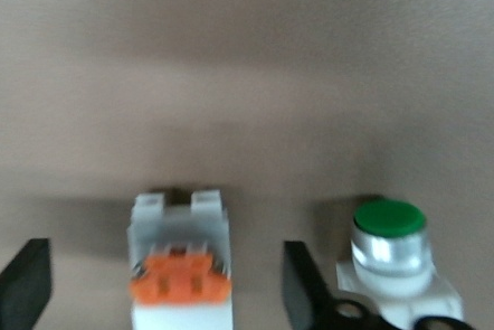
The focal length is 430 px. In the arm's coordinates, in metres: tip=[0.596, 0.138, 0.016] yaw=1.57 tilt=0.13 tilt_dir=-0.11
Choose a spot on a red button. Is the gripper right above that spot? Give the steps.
Red button: at (179, 280)
Where the gripper would land: (166, 268)
Error right in the image ≈ 0.006 m
Error up in the image ≈ 0.001 m
Image right, in the arm's axes = (cos(yaw), sin(yaw)) = (cos(1.57), sin(1.57)) = (0.001, 1.000)
Image up, in the arm's axes = (-sin(yaw), cos(yaw)) = (-1.000, 0.001)
Move = error right × image right + error up × image up = 0.006 × (0.001, 1.000) + 0.001 × (-1.000, 0.001) = (-0.001, 0.006) m
New position = tip + move = (0.596, 0.138) + (-0.001, 0.006) = (0.595, 0.144) m
Length of the move = √((-0.001)² + 0.006²) = 0.006 m
Lined up (within 0.02 m)? 0.006 < 0.02, so yes
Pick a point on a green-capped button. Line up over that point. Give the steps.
Green-capped button: at (390, 247)
Where the gripper would land: (166, 268)
Error right in the image ≈ 0.082 m
Error up in the image ≈ 0.011 m
Image right, in the arm's axes = (cos(yaw), sin(yaw)) = (cos(1.57), sin(1.57)) = (0.001, 1.000)
Image up, in the arm's axes = (-sin(yaw), cos(yaw)) = (-1.000, 0.001)
Move = error right × image right + error up × image up = 0.082 × (0.001, 1.000) + 0.011 × (-1.000, 0.001) = (-0.011, 0.082) m
New position = tip + move = (0.596, 0.138) + (-0.011, 0.082) = (0.585, 0.220) m
Length of the move = √((-0.011)² + 0.082²) = 0.083 m
Lined up before the move (within 0.02 m)? 0.083 ≥ 0.02, so no
